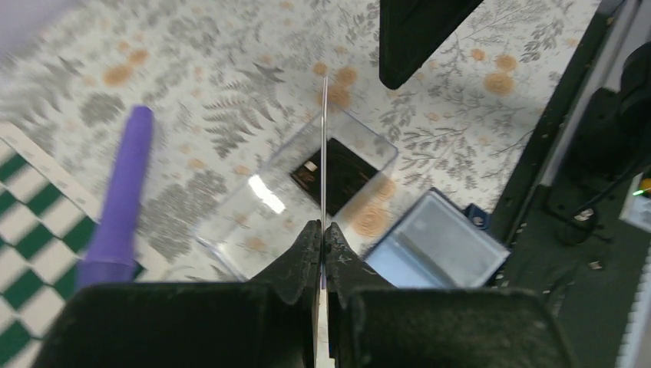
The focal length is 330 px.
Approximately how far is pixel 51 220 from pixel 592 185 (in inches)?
24.23

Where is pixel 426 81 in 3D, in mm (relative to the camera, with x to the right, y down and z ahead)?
(134, -143, 443)

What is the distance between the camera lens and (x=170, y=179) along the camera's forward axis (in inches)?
15.58

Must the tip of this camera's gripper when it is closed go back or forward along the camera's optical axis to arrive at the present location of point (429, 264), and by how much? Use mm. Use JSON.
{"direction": "forward", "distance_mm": 181}

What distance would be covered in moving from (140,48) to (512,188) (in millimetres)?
549

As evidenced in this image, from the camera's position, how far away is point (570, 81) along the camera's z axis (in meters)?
0.434

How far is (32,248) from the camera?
36.7 centimetres

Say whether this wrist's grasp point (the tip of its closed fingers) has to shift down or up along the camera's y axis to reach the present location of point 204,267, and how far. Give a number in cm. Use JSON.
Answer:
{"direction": "down", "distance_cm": 6.7}

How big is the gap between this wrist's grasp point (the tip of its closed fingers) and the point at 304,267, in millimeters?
59

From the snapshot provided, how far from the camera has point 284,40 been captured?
48.5 cm

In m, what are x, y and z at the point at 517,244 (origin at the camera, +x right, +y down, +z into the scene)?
(0.201, 0.060, 0.346)

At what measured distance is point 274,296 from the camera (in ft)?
0.134

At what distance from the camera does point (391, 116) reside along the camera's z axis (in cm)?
42.1

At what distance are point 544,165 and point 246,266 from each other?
359 mm

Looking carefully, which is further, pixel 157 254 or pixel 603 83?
pixel 603 83

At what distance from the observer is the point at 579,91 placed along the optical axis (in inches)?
16.78

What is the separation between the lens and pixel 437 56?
1.509 feet

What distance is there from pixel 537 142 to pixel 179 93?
1.536 ft

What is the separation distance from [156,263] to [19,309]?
14.3 centimetres

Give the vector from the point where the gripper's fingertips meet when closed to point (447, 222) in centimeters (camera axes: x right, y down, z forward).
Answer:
(12.4, 1.7, 18.5)

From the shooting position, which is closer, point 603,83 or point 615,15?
point 603,83

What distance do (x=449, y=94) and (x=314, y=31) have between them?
21.9 centimetres

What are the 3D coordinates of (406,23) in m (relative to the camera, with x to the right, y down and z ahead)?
(0.043, -0.088, 0.176)

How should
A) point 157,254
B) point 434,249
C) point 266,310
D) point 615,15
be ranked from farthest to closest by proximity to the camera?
point 615,15 → point 157,254 → point 434,249 → point 266,310

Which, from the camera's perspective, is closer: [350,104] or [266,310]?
[266,310]

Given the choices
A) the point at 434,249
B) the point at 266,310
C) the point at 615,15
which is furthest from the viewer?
the point at 615,15

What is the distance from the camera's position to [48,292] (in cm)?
34.5
